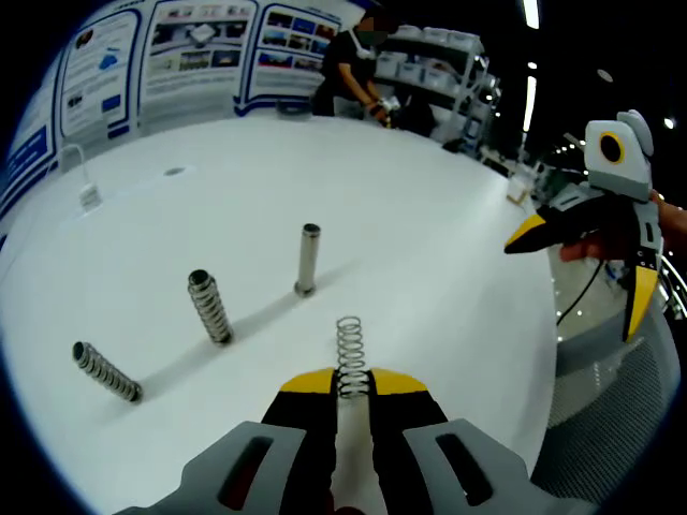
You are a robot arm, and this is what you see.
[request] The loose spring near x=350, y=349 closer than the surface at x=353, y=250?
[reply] yes
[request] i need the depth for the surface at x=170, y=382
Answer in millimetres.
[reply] 93 mm
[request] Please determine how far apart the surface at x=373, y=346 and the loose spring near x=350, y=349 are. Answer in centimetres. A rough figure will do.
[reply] 2 cm
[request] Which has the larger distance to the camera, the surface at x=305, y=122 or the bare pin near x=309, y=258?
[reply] the surface at x=305, y=122
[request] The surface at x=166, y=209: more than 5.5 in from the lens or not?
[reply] yes
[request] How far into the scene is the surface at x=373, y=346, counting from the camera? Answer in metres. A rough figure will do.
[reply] 0.15 m
